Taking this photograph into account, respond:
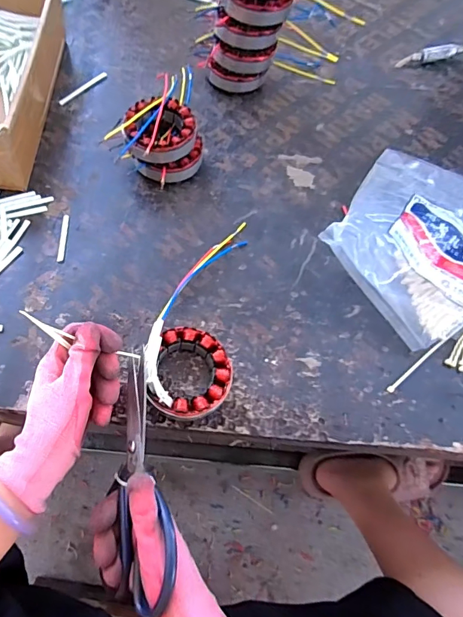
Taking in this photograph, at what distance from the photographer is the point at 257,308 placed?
1.517 ft

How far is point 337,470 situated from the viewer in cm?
74.4

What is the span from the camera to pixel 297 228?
0.52 m

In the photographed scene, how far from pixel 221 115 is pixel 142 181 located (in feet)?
0.54

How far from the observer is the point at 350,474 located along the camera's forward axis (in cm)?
73.6

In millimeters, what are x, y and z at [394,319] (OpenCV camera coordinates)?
(158, 11, 459)

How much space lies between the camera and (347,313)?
1.575 feet

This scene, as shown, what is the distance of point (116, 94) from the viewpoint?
57.2cm

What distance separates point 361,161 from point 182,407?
411mm

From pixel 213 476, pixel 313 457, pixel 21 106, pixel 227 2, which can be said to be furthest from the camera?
pixel 213 476

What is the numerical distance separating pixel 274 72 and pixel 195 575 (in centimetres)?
64.9

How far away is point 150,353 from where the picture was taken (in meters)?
0.38

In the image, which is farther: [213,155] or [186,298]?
[213,155]

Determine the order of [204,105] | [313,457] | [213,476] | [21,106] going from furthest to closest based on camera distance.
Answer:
[213,476] → [313,457] → [204,105] → [21,106]

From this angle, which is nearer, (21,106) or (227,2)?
(21,106)

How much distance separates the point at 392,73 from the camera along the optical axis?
0.67 metres

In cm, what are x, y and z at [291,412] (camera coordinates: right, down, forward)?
(5.3, 10.1, 41.9)

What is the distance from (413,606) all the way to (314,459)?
0.27 meters

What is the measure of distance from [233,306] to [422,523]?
0.74 meters

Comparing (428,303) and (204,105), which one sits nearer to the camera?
(428,303)

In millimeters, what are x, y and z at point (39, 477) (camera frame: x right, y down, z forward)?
(-147, 129, 293)

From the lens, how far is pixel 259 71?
1.872 feet

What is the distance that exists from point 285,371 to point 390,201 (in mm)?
238
